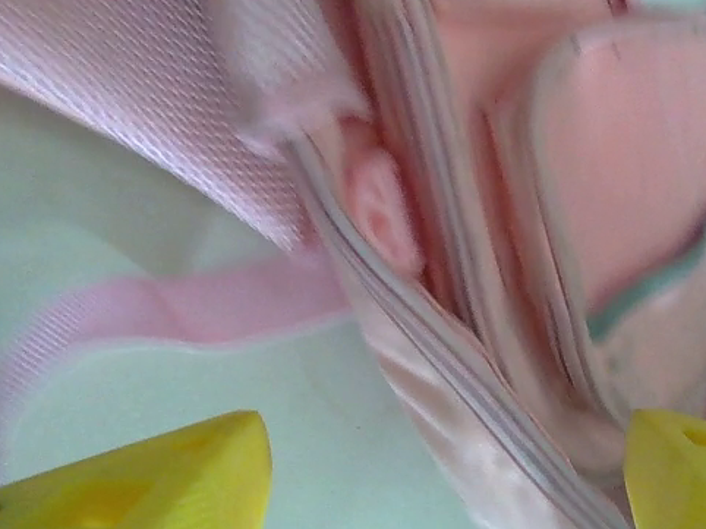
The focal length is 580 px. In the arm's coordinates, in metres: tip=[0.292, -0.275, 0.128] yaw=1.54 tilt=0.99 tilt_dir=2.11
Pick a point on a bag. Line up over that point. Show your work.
Bag: at (532, 205)
Where the gripper would land: (138, 359)
Offset right in the picture ≈ 0.079 m
Offset up in the picture ≈ 0.042 m
Picture right, in the arm's axes = (cos(yaw), sin(yaw)) = (cos(1.54), sin(1.54)) = (0.031, 1.000)
Picture up, in the arm's axes = (-sin(yaw), cos(yaw)) = (-1.000, 0.031)
Move = offset right * picture right + offset up * picture up = 0.079 * (0.031, 1.000) + 0.042 * (-1.000, 0.031) = (-0.040, 0.080) m
New position = tip + move = (0.292, -0.275) + (-0.040, 0.080) = (0.252, -0.195) m
Length of the move = sqrt((-0.040)^2 + 0.080^2) = 0.089 m
Lined up before the move (within 0.02 m)? 0.089 >= 0.02, so no
